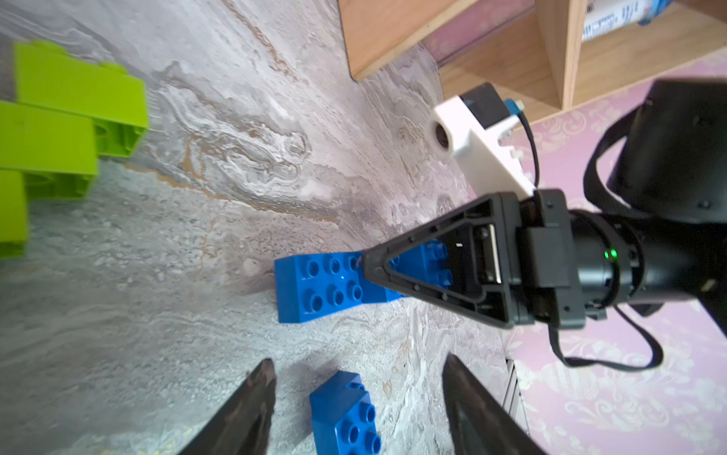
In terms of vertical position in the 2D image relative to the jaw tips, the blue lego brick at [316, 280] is further up.
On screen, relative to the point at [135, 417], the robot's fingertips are higher.
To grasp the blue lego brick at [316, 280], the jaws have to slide left.
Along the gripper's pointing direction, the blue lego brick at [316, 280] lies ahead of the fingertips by 5 cm.
